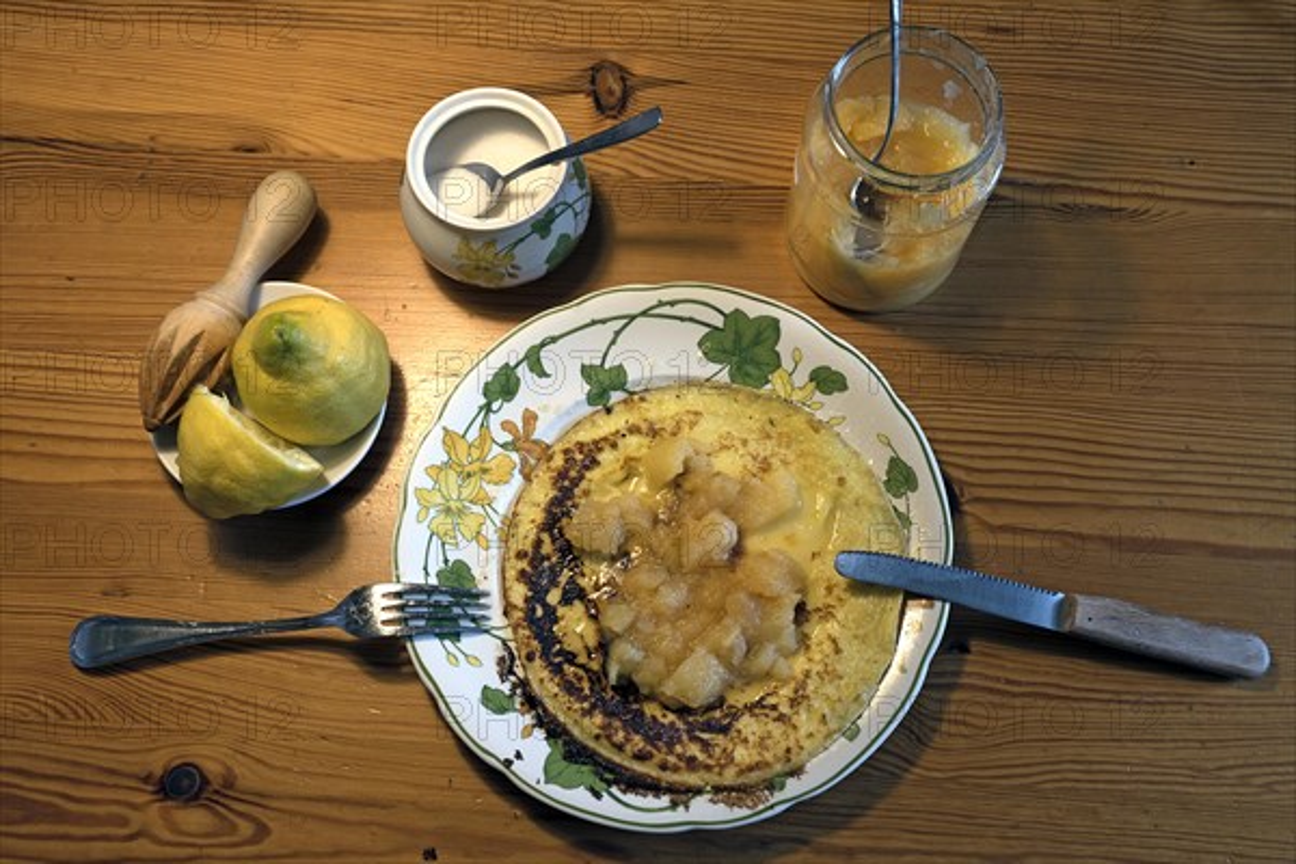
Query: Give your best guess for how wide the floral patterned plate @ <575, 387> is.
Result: 25.1 cm.
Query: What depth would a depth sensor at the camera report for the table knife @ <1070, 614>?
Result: 68.0 cm.
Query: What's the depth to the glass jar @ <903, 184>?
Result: 65.1 cm.
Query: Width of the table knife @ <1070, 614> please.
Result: 1.6 cm.
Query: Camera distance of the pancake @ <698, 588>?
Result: 67.2 cm.
